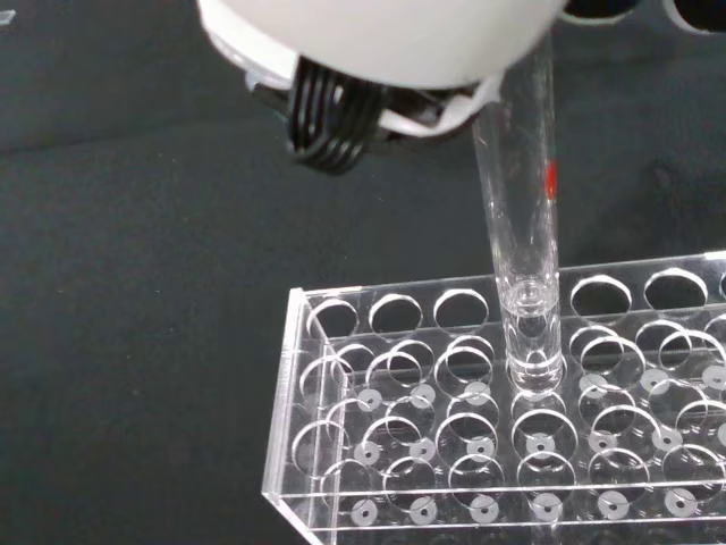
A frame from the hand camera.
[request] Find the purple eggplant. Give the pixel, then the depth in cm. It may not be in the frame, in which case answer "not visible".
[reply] not visible
[request] Point to a rack. It may not be in the frame, in which case answer "not visible".
[reply] 339,500
[request] What's the camera's distance to pixel 47,372? A rough figure will do.
[reply] Around 36cm.
[request] What's the depth of pixel 670,429 in this frame? A rough figure will do.
[reply] Around 26cm.
